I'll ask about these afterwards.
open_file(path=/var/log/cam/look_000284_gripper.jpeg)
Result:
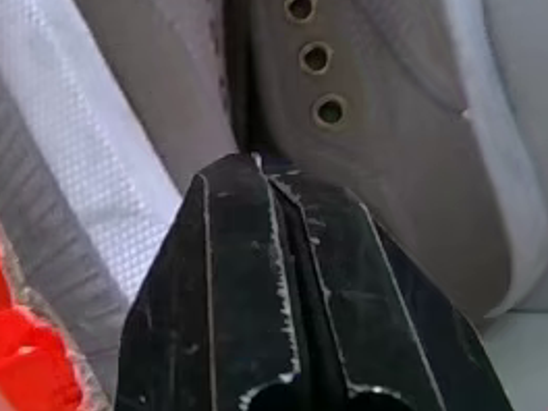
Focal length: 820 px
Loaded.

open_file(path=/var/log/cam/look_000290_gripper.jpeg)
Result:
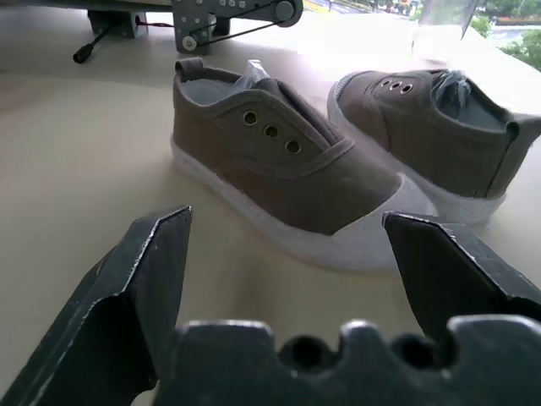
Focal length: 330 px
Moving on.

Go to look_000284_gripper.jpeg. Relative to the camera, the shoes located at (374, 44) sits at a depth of 18.0 centimetres.
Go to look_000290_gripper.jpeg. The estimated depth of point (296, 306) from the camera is 13.7 centimetres.
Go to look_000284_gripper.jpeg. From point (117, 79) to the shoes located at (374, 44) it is 6.3 centimetres.
